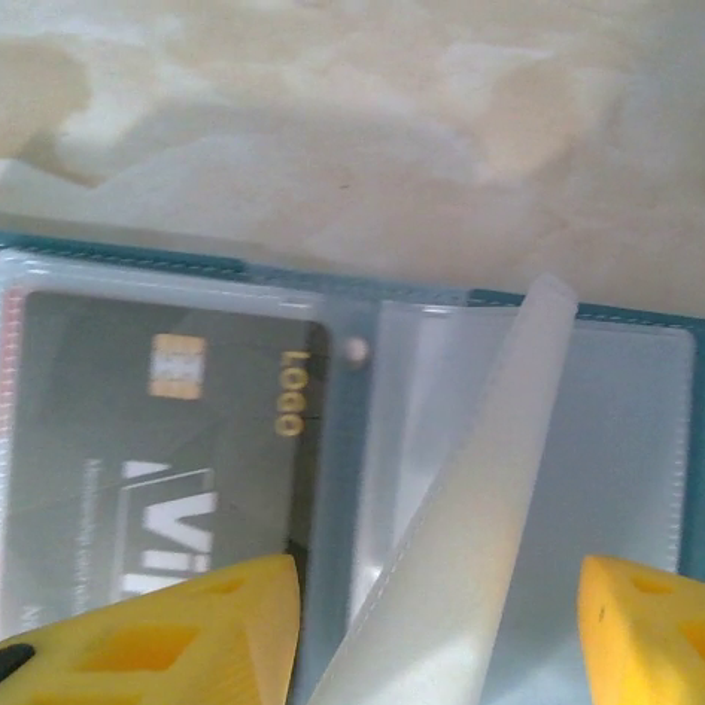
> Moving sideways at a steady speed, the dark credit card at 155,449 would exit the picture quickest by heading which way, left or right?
left
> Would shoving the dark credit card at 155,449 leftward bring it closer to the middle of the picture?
no
